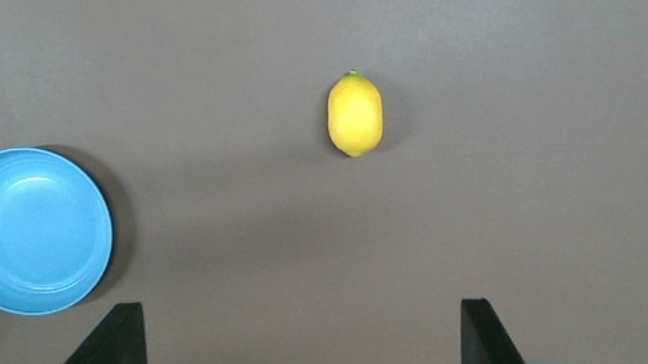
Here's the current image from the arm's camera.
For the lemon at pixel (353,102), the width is 6cm.
